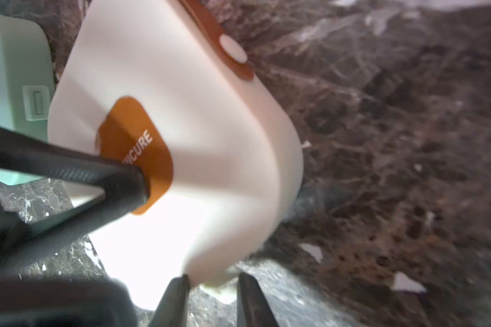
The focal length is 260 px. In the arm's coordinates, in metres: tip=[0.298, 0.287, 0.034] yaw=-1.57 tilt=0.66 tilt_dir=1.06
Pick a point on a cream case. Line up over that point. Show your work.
Cream case: pixel (205, 122)
Going straight down, the gripper lands at: (213, 283)
Offset right in the image ≈ 0.000 m
Offset up in the image ≈ 0.056 m
Image right, in the arm's axes = (cos(yaw), sin(yaw)) = (cos(-1.57), sin(-1.57)) = (0.001, -1.000)
Image up, in the arm's axes = (-sin(yaw), cos(yaw)) = (1.000, 0.001)
Move = offset right * image right + offset up * image up = 0.000 * (0.001, -1.000) + 0.056 * (1.000, 0.001) = (0.056, 0.000) m
New position = tip + move = (0.298, 0.287) + (0.056, 0.000) = (0.354, 0.287) m
Distance to move = sqrt(0.056^2 + 0.000^2) = 0.056 m
Already lined up (within 0.02 m)? 0.056 >= 0.02, so no
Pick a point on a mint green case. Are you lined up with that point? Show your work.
Mint green case: pixel (5, 71)
Going straight down, the gripper lands at: (213, 283)
Offset right in the image ≈ -0.146 m
Offset up in the image ≈ 0.076 m
Image right, in the arm's axes = (cos(yaw), sin(yaw)) = (cos(-1.57), sin(-1.57)) = (0.001, -1.000)
Image up, in the arm's axes = (-sin(yaw), cos(yaw)) = (1.000, 0.001)
Move = offset right * image right + offset up * image up = -0.146 * (0.001, -1.000) + 0.076 * (1.000, 0.001) = (0.076, 0.146) m
New position = tip + move = (0.298, 0.287) + (0.076, 0.146) = (0.374, 0.433) m
Distance to move = sqrt(0.076^2 + 0.146^2) = 0.165 m
Lined up (within 0.02 m)? 0.165 >= 0.02, so no
